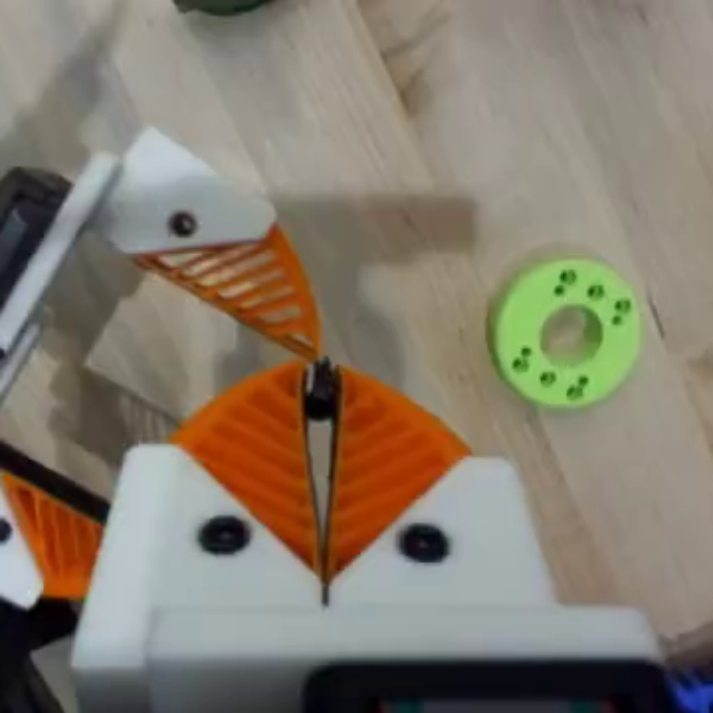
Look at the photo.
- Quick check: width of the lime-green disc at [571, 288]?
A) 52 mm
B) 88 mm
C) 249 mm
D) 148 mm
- B
